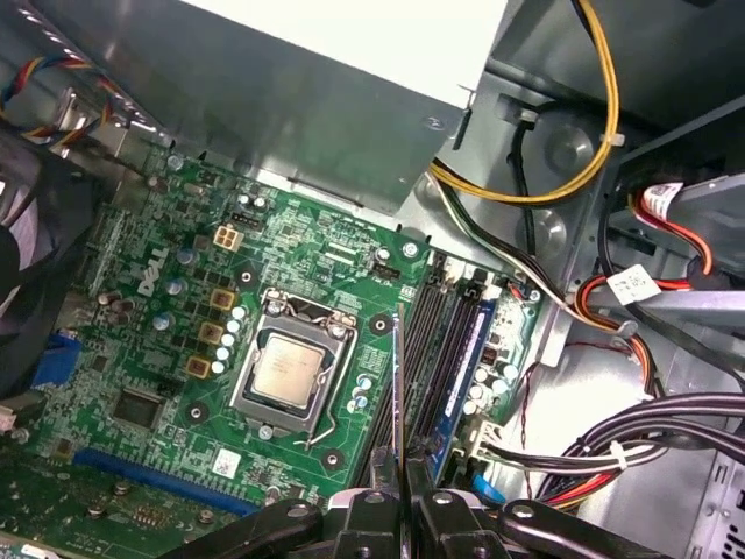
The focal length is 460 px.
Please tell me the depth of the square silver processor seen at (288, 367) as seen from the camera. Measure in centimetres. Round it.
24 centimetres
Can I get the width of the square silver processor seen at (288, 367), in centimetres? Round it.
3 centimetres
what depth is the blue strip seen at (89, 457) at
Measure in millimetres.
226 millimetres
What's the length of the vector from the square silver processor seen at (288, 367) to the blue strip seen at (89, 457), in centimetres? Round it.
11 centimetres
